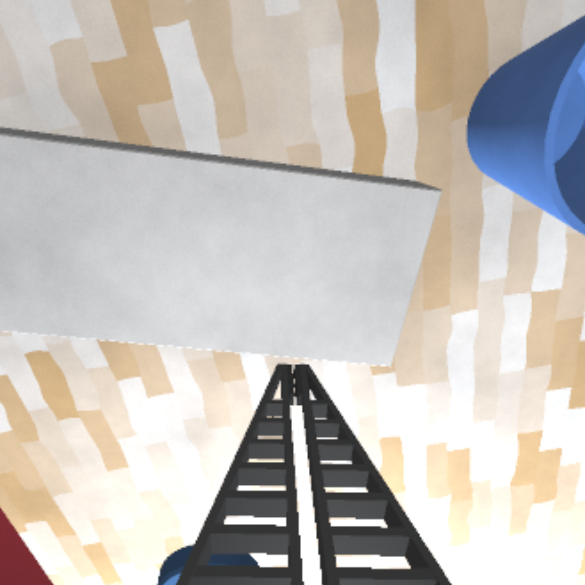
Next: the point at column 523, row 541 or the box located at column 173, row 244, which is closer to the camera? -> Closer: the box located at column 173, row 244
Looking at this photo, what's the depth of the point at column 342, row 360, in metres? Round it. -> Depth: 0.22 metres.
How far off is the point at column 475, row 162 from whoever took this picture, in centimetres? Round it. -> That's 22 centimetres.
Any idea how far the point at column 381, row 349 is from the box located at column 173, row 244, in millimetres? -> I'd say 122 millimetres.
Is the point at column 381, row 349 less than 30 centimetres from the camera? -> yes
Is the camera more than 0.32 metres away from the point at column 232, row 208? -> no
